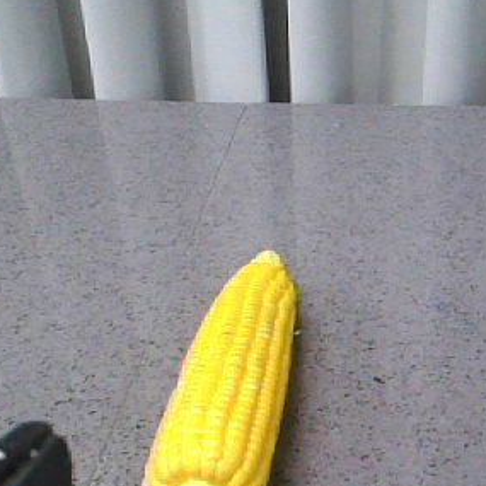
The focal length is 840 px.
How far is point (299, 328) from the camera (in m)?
0.458
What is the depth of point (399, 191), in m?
0.592
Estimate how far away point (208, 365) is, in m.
0.355
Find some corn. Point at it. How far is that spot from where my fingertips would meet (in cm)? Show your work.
Where the fingertips would meet: at (346, 476), depth ≈ 11.7 cm
Corn: at (207, 469), depth ≈ 31.3 cm
Forward = object depth − fingertip depth = 31.3 − 11.7 = 19.6 cm
Right of the fingertips ≈ -4.7 cm
Down from the fingertips ≈ 5.1 cm
Distance = √(forward² + right² + down²) = √(19.6² + (-4.7)² + 5.1²) = 20.8 cm
